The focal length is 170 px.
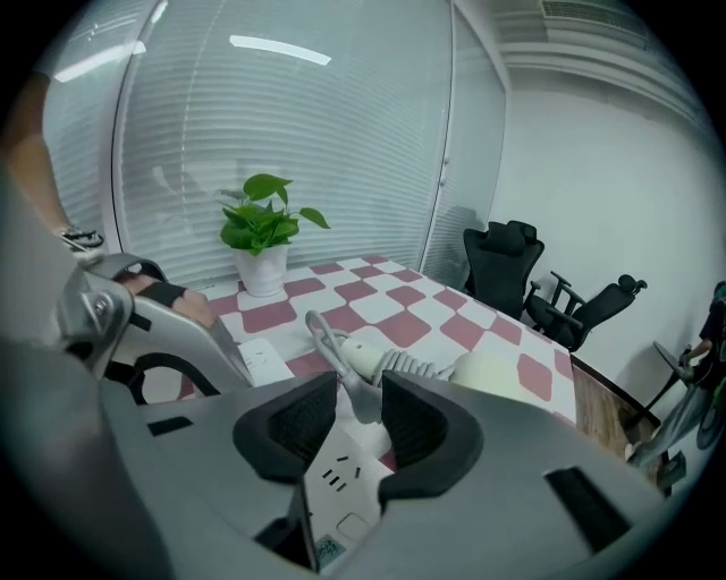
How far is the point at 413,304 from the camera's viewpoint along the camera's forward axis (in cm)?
32.8

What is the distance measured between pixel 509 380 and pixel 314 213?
388 millimetres

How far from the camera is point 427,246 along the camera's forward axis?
2.715 feet

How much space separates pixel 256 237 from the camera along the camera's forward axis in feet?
0.757

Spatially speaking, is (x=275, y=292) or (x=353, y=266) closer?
(x=275, y=292)

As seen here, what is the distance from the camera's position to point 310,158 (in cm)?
35.1

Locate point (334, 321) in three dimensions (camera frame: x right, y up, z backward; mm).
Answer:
(-46, -52, -261)

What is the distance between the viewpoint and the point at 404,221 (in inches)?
25.94

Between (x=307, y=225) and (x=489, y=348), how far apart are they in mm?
486

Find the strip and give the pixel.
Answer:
(335,480)

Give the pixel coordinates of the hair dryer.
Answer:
[420,368]

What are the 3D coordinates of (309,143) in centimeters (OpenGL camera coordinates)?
(-13.2, 35.2, -32.9)

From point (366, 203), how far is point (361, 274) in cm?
25.6

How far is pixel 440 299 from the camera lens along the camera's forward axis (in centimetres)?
35.5

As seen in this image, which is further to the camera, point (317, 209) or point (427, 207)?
point (427, 207)

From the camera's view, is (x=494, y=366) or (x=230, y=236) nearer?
(x=494, y=366)

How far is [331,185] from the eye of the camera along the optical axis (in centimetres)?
41.9

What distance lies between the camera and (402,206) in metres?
0.616

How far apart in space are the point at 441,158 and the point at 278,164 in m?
0.704
